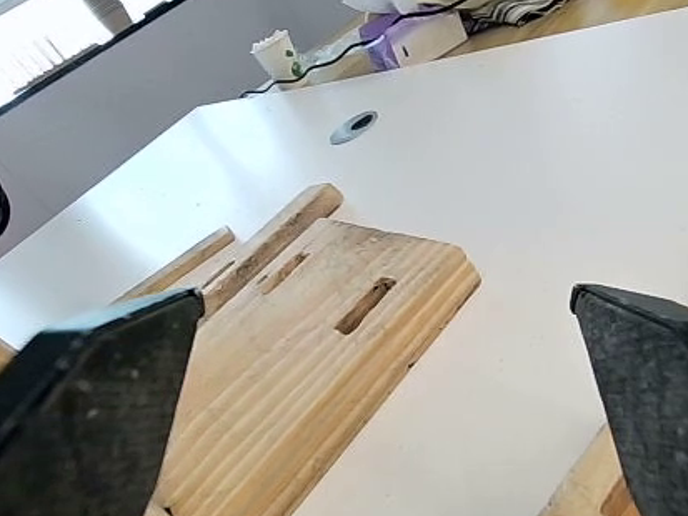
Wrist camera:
Does point column 650, row 431 fall at a range of less than 4 centimeters from the camera? Write 1 for yes and 0 for no.
=> 0
Does point column 90, row 375 fall at a range of less than 3 centimeters from the camera? Write 1 for yes and 0 for no.
=> 0
Does point column 602, row 347 fall at a range of less than 5 centimeters from the camera? Write 1 for yes and 0 for no.
=> 0
Does point column 280, row 506 fall at a range of less than 11 centimeters from the camera? Write 1 for yes and 0 for no.
=> 0
Does point column 204, row 268 fall at a range of less than 60 centimeters from the camera? Write 1 for yes and 0 for no.
=> 1
